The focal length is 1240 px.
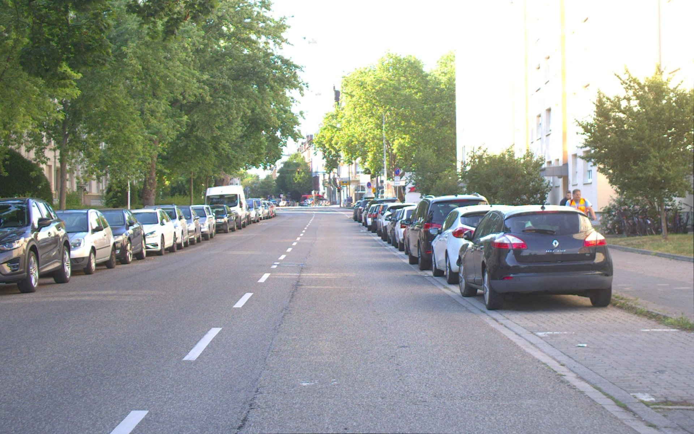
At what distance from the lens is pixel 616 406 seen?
943 centimetres

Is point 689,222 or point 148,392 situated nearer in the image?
point 148,392

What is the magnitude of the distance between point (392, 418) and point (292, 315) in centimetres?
798

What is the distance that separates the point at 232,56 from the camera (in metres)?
75.9

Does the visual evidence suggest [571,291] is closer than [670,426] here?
No

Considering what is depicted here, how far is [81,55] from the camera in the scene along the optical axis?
92.1 ft

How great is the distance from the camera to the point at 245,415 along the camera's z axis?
9.15 meters

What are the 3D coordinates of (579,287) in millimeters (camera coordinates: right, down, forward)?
(3233, 1024, 17042)

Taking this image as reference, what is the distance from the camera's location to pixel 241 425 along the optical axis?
8565 mm

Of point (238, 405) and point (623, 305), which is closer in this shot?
point (238, 405)

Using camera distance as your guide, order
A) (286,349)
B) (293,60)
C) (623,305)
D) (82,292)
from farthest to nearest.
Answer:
(293,60), (82,292), (623,305), (286,349)

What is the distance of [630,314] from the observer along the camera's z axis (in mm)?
16884

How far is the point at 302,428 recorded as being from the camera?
335 inches

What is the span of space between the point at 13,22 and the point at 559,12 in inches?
1535

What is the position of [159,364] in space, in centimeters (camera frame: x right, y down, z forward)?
(-176, 143, 1179)

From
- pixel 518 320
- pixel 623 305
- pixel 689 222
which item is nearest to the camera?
pixel 518 320

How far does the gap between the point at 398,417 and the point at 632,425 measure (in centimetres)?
166

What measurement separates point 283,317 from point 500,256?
322cm

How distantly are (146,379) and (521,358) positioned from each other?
3775mm

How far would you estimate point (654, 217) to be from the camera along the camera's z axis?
41.0 m

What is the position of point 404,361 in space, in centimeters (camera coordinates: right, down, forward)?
(59, 144, 1213)

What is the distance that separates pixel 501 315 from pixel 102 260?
12.4m

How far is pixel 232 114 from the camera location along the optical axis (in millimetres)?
76059
